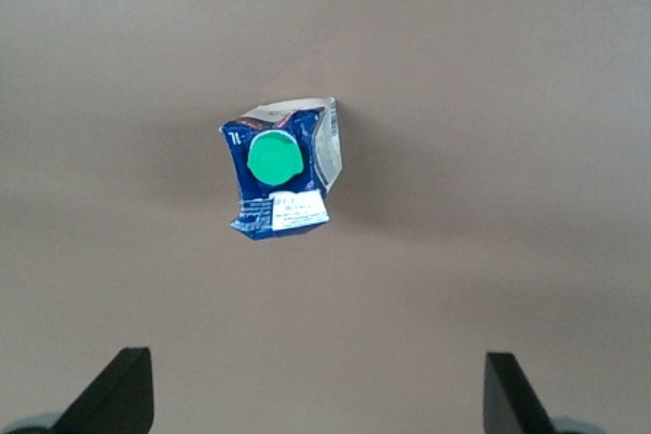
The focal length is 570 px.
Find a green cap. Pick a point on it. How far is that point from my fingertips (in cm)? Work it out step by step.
Where the fingertips would meet: pixel (324, 365), depth ~ 16.4 cm
Green cap: pixel (275, 157), depth ~ 34.9 cm
Ahead = object depth - fingertip depth = 34.9 - 16.4 = 18.5 cm
Right of the fingertips ~ -4.2 cm
Down from the fingertips ~ -6.2 cm
Total distance = sqrt(ahead**2 + right**2 + down**2) = sqrt(18.5**2 + (-4.2)**2 + (-6.2)**2) = 20.0 cm
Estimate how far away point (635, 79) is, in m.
0.532
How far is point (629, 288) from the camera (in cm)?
56.6
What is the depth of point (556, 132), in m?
0.541
